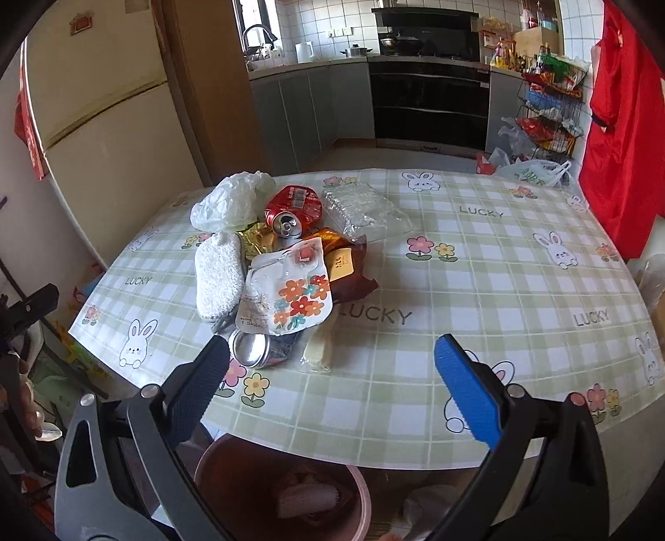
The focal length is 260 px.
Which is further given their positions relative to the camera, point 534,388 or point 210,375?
point 534,388

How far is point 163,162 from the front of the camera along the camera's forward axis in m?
0.647

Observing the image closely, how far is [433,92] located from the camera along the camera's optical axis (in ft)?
4.750

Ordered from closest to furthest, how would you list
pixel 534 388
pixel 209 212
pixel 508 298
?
pixel 534 388, pixel 508 298, pixel 209 212

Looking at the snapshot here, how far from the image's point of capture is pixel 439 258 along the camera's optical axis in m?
0.351

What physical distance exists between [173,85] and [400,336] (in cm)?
96.5

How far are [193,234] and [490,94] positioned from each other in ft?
6.491

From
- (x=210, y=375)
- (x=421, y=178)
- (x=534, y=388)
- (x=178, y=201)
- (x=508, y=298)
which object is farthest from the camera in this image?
(x=178, y=201)

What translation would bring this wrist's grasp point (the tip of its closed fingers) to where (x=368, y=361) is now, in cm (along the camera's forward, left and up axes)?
(13.0, -3.7, -6.4)

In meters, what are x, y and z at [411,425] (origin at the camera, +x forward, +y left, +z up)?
(0.202, -0.075, -0.152)

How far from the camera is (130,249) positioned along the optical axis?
51.4cm

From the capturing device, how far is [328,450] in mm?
196

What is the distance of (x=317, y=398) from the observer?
0.776 feet

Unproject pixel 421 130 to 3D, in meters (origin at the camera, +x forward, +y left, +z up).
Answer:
(1.718, -0.688, 1.061)

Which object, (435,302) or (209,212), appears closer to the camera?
(435,302)

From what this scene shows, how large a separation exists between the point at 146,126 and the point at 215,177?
36.0 centimetres

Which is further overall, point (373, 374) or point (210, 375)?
point (373, 374)

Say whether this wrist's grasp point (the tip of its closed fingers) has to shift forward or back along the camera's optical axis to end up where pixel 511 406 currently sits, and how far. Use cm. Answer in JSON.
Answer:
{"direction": "back", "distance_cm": 7.2}

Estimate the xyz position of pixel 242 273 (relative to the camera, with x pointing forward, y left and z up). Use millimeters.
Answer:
(341, 126, -10)

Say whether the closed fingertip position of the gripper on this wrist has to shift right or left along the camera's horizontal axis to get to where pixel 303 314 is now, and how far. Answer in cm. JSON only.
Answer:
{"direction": "left", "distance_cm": 3.2}

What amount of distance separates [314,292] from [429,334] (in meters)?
0.139

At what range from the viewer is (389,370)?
0.815ft

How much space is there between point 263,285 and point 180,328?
0.155m

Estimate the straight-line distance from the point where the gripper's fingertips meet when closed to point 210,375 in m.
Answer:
0.066

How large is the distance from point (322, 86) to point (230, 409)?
1972 mm

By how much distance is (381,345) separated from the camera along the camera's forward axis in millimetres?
271

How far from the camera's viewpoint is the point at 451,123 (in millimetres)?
1571
